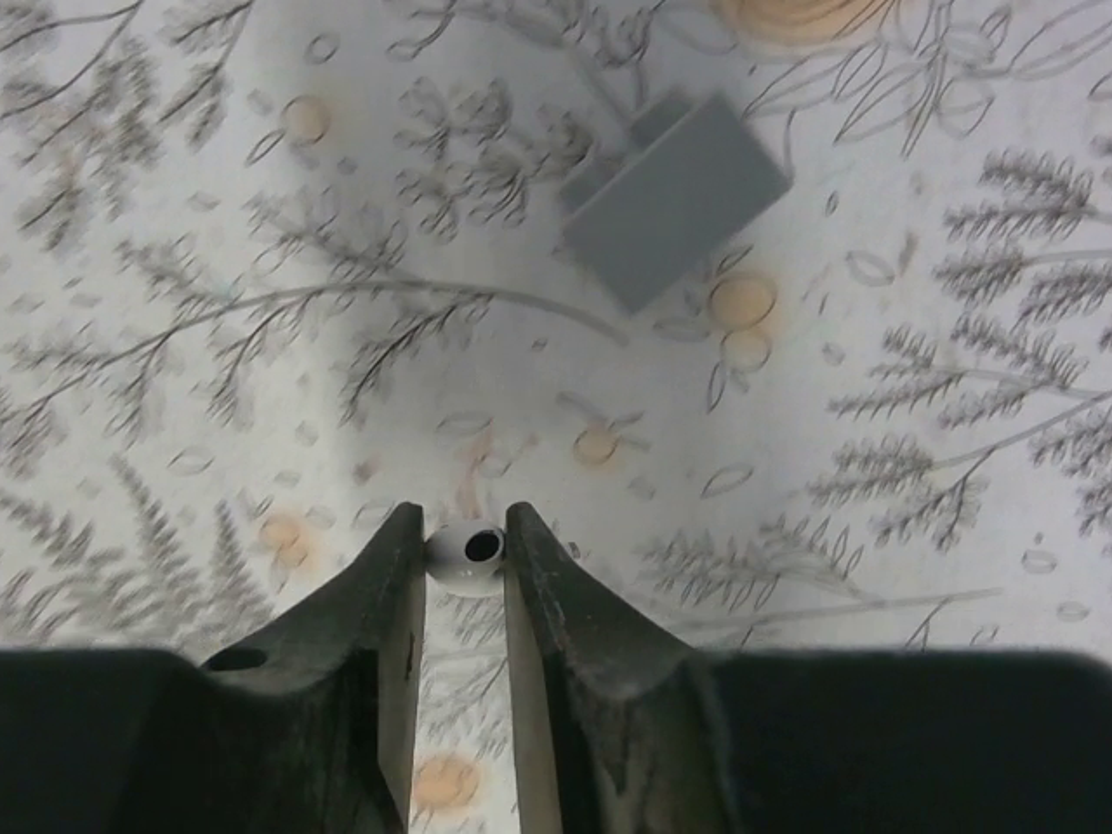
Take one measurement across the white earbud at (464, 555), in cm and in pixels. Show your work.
Actual span ≈ 1.5 cm
Opposite edges: (464, 522), (464, 595)
Span in the image = 595 - 522 = 73 px
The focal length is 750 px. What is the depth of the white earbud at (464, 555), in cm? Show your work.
Depth = focal length · actual span / span in the image = 750 · 1.5 / 73 = 15.4 cm
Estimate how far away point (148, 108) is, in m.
0.151
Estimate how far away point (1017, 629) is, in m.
0.167
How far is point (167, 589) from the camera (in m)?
0.192
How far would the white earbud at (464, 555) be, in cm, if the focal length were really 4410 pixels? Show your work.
Depth = focal length · actual span / span in the image = 4410 · 1.5 / 73 = 90.6 cm
